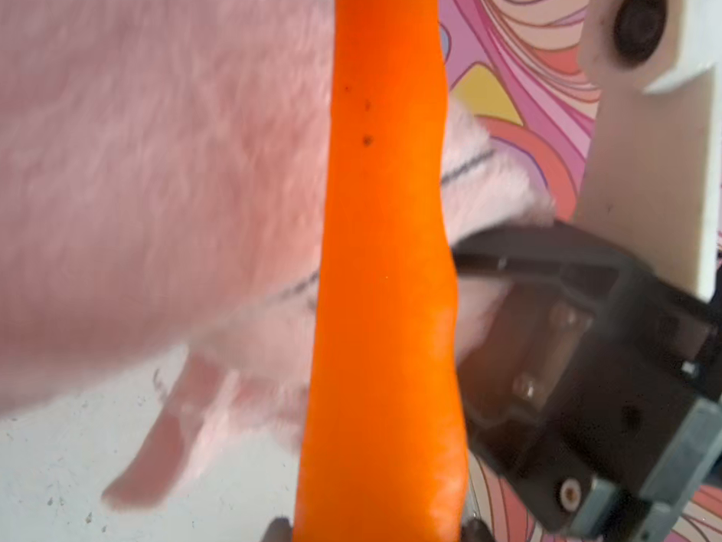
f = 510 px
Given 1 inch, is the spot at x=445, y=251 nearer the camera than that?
no
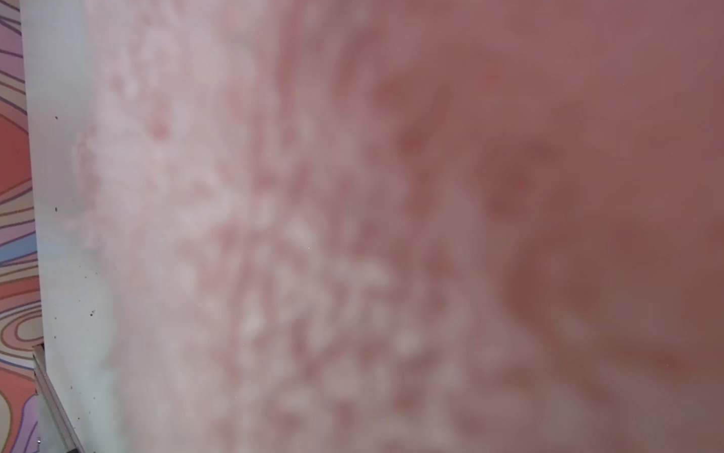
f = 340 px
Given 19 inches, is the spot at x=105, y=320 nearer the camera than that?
yes
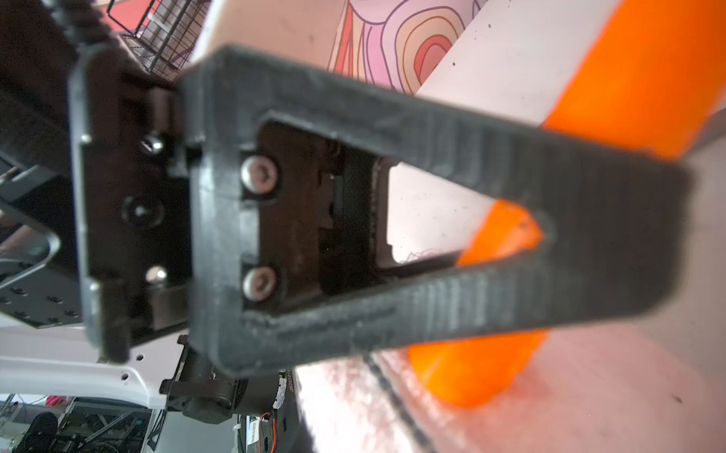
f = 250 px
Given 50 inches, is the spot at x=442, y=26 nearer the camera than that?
yes
